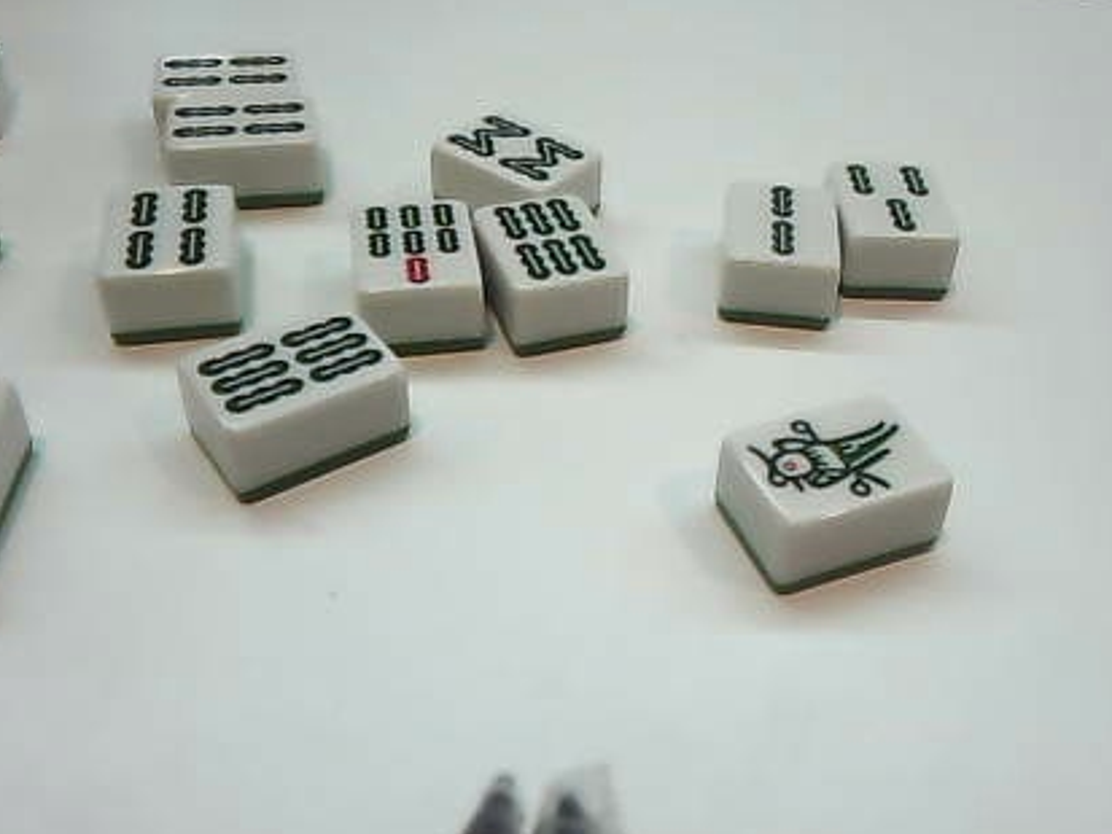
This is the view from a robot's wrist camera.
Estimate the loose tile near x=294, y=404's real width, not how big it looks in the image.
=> About 4.9 cm across.
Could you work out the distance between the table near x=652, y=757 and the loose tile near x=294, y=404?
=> Close to 11.2 cm.
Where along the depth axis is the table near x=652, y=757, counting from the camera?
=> Close to 23.5 cm.
